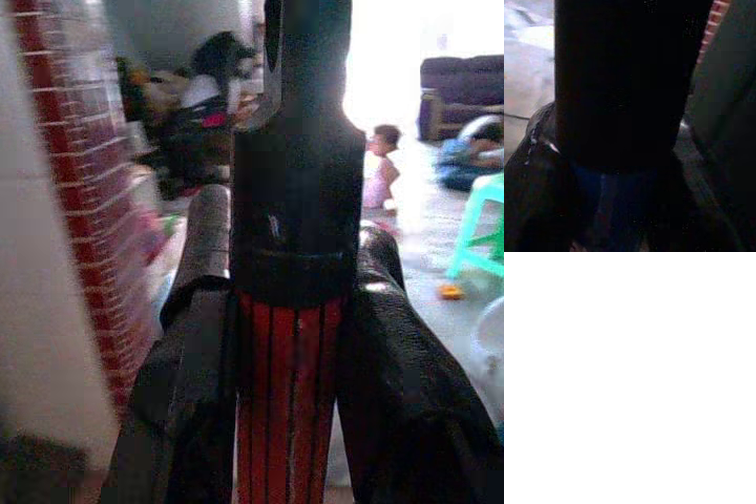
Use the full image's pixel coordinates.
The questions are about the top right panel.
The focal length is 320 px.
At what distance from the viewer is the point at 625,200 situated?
2.81 inches

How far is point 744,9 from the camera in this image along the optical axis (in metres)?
0.594

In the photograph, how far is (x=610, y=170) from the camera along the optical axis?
0.215 feet

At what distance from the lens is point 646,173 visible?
2.68 inches

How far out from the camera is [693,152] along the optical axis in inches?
2.78

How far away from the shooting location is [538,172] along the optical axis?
59 mm

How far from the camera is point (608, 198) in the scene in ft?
0.229

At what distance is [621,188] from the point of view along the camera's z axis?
6.9 centimetres

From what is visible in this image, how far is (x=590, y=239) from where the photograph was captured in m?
0.076
